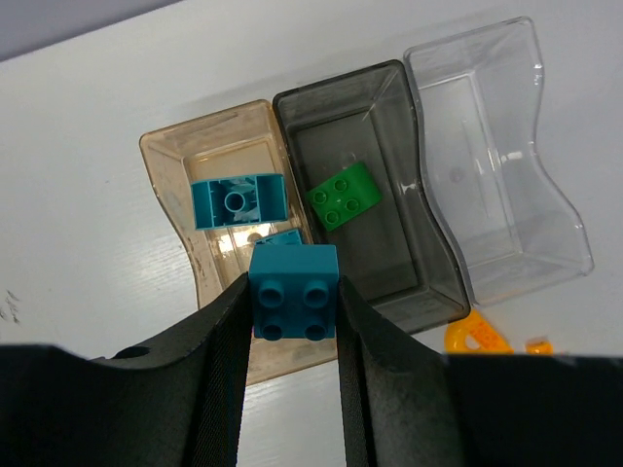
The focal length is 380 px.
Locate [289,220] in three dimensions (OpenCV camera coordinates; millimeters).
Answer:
(-14, -11, 260)

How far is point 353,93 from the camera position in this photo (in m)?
0.253

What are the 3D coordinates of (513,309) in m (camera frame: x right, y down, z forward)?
(0.160, 0.058, 0.297)

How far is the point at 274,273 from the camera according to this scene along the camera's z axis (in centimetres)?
13.2

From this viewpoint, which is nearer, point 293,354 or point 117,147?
point 293,354

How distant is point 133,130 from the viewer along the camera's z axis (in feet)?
0.932

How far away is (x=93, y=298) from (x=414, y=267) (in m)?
0.247

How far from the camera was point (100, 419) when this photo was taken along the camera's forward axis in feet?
0.153

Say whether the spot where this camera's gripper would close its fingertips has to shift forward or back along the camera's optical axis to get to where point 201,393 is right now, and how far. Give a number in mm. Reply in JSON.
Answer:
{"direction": "back", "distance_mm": 73}

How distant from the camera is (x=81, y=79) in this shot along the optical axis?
0.281 meters

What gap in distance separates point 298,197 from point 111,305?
172mm

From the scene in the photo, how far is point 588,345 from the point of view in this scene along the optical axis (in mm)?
299

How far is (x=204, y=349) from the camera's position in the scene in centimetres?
7.9

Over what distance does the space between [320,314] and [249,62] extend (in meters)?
0.219

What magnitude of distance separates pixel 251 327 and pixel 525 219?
24.9 centimetres

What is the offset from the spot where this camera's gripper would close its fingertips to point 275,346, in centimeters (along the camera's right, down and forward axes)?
(-1.8, 6.1, 11.9)

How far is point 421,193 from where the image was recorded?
251mm

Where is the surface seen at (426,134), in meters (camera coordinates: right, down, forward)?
(0.088, -0.077, 0.288)

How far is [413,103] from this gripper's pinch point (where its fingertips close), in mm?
137

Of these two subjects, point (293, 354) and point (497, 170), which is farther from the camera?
point (497, 170)

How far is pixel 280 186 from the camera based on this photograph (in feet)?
0.846

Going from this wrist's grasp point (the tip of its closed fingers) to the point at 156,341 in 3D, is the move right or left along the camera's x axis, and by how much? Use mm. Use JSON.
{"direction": "left", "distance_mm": 28}

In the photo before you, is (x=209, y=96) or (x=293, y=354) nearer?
(x=293, y=354)

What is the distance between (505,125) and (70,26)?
0.328 meters

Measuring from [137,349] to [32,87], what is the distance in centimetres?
29.9
